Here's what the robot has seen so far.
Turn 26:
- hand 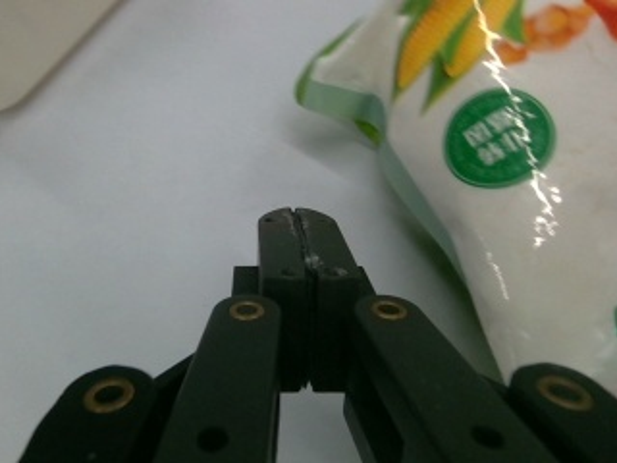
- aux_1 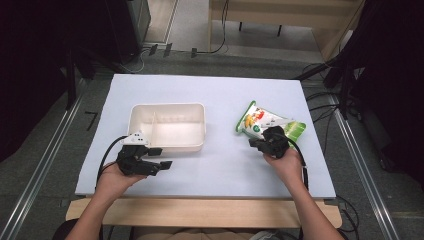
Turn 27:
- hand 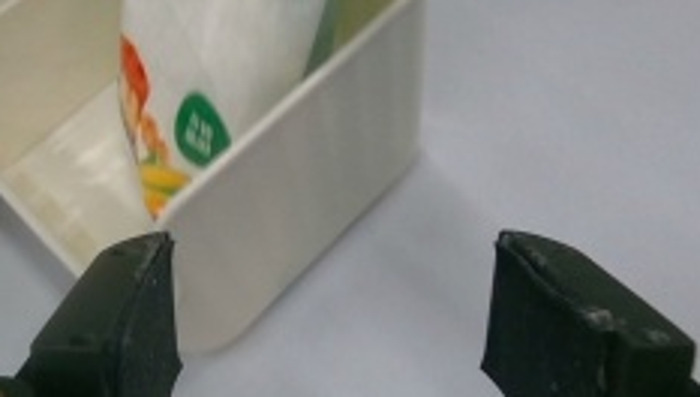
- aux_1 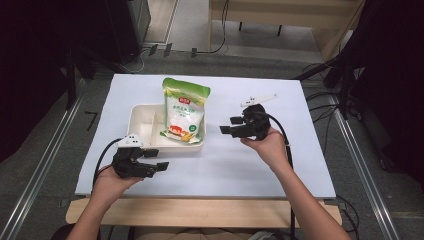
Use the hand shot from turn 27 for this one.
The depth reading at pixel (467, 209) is 254 mm.
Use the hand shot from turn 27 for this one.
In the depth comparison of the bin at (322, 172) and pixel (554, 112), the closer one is the bin at (322, 172).
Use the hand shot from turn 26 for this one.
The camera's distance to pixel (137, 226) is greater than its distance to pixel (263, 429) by 106 mm.
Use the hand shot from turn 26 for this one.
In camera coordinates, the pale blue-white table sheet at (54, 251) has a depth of 155 mm.
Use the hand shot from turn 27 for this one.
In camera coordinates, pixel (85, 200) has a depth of 290 mm.
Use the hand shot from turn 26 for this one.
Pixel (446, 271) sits 138 mm from the camera.
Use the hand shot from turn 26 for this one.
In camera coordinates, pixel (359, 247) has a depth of 144 mm.
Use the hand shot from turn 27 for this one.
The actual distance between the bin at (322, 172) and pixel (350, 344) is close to 63 mm.
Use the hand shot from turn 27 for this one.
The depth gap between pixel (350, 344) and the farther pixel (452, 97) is 62 mm.
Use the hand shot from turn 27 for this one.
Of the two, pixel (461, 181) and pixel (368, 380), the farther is pixel (461, 181).
